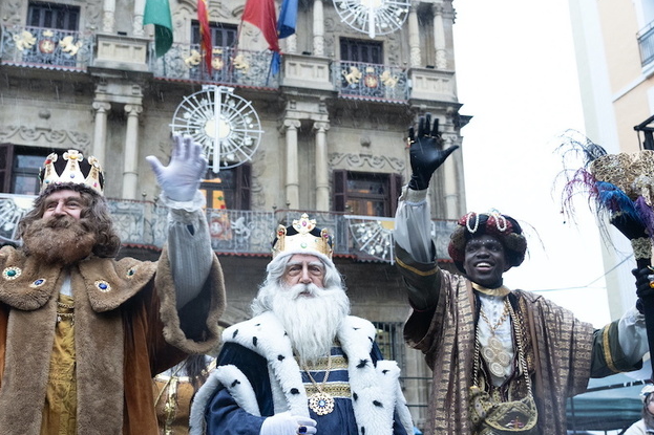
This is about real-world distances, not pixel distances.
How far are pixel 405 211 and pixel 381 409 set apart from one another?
0.96 meters

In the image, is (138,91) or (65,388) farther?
(138,91)

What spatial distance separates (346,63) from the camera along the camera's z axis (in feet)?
55.1

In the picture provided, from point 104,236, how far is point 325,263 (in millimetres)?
1167

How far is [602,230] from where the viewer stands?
3.97 meters

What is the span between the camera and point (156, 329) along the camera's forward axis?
9.68 feet

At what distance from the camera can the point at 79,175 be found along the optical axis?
3251 millimetres

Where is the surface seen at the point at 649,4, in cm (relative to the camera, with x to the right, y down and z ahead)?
(671, -444, 1612)

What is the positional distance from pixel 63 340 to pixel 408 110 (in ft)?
47.6

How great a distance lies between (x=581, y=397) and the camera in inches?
408

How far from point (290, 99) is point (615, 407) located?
897cm

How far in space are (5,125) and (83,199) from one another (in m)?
13.0

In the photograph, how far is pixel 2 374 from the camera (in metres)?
2.59

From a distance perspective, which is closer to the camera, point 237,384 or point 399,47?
point 237,384

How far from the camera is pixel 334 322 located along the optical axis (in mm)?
3463

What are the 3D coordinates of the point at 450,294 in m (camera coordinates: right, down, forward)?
(0.63, 0.39, 3.85)

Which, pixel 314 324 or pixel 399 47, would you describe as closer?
pixel 314 324

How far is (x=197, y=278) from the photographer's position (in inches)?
111

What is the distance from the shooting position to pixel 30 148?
14.9 meters

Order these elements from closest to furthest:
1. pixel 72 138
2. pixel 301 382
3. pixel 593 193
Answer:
pixel 301 382
pixel 593 193
pixel 72 138

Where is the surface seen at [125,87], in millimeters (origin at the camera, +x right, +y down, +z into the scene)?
(-4128, -2663, 15159)

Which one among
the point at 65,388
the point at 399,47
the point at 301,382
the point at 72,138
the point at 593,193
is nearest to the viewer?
the point at 65,388

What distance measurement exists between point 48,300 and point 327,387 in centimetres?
127
